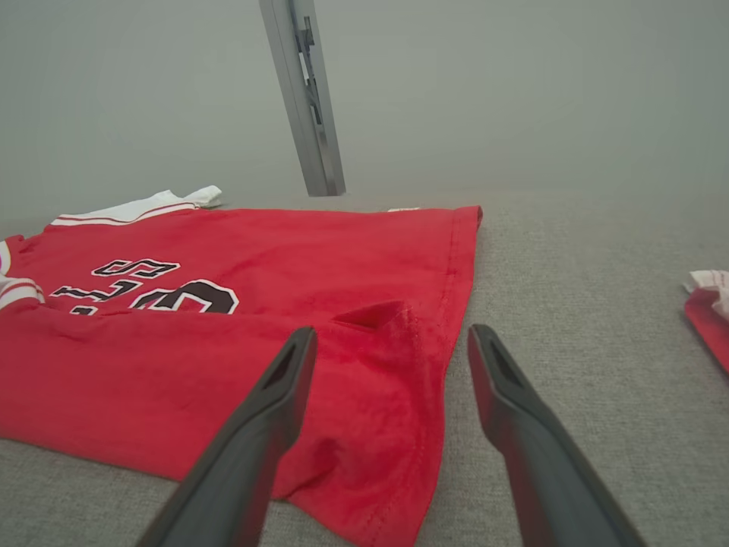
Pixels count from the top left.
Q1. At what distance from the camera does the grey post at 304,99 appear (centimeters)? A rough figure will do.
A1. 63 centimeters

